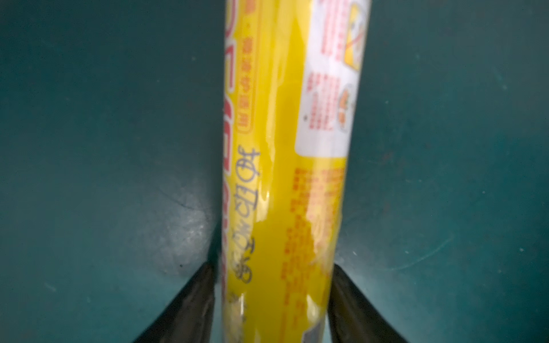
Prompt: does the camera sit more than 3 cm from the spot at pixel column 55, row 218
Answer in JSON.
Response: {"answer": true}

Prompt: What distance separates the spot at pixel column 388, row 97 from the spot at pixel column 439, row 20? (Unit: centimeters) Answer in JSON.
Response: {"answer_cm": 3.1}

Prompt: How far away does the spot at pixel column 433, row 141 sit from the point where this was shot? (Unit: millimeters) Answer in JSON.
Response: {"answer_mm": 83}

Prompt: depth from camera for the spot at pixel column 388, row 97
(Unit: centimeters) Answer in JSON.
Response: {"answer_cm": 7.9}

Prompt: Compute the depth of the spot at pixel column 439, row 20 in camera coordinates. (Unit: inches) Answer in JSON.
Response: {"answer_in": 2.9}

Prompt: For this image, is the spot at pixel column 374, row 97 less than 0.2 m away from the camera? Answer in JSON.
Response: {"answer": true}

